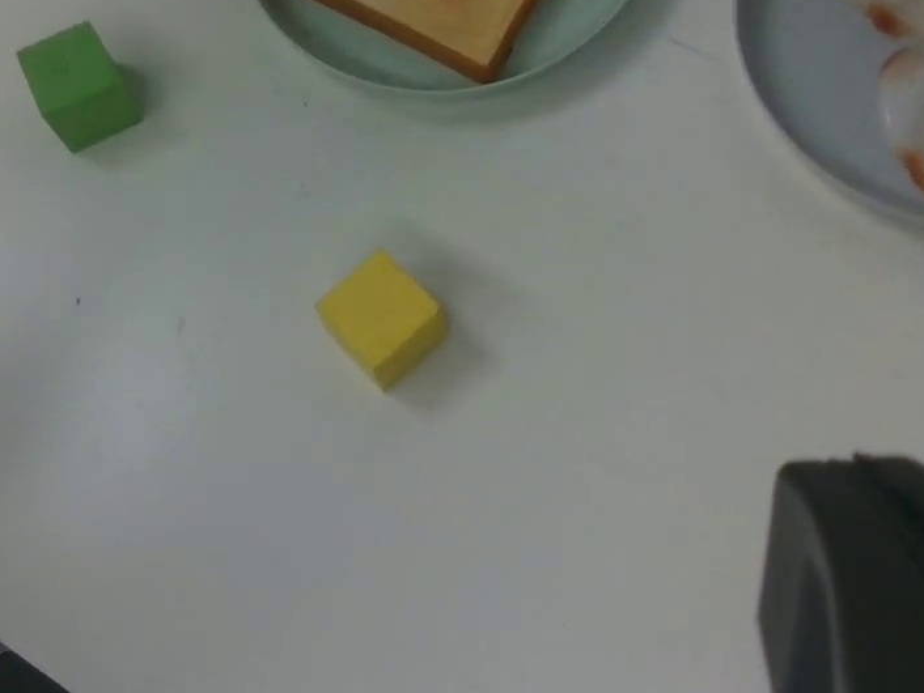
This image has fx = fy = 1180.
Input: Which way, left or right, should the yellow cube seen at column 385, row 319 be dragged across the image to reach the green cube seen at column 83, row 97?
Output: left
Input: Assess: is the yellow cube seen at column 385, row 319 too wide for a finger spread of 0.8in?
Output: Yes
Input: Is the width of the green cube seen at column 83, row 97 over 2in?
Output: No
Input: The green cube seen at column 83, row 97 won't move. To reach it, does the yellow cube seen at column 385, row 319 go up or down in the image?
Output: up
